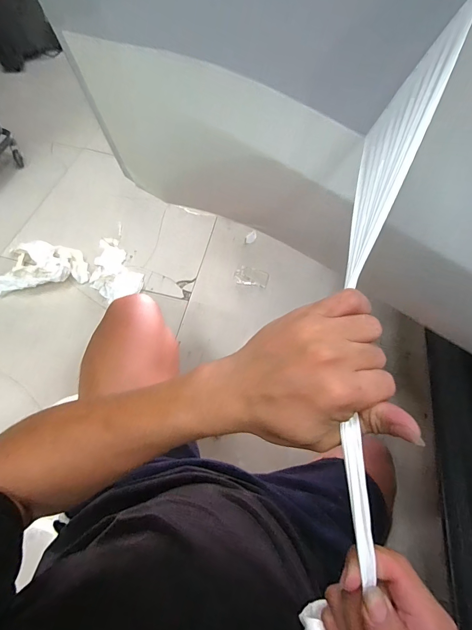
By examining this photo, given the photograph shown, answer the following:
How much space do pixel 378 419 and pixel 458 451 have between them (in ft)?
1.323

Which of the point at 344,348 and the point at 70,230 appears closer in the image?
the point at 344,348

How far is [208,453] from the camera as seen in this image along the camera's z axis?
877 mm

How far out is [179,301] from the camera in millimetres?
1070

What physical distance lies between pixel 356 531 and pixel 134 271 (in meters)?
1.010

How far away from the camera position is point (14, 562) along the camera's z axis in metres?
0.249

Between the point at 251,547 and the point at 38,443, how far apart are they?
21.5 centimetres

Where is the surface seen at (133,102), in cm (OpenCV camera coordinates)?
(-14.3, -29.5, 48.3)

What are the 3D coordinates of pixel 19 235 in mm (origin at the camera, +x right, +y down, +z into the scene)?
(-701, -258, 1125)

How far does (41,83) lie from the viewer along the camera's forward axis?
1574mm

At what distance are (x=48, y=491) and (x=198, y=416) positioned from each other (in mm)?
137

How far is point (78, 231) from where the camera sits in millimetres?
1169

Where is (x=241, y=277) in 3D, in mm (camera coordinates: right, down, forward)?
(19, -123, 1143)

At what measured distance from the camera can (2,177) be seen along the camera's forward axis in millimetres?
1261

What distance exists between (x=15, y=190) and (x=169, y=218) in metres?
0.546

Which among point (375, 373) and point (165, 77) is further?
point (165, 77)

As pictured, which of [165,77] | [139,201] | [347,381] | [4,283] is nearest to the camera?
[347,381]

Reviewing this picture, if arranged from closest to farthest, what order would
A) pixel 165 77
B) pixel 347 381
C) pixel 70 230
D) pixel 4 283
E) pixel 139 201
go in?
1. pixel 347 381
2. pixel 165 77
3. pixel 4 283
4. pixel 70 230
5. pixel 139 201

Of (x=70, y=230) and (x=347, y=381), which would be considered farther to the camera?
(x=70, y=230)

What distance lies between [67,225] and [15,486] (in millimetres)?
1094

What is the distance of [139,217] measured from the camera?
1.257 meters

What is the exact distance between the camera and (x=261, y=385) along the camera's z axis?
22.7cm

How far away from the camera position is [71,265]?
105.3 centimetres
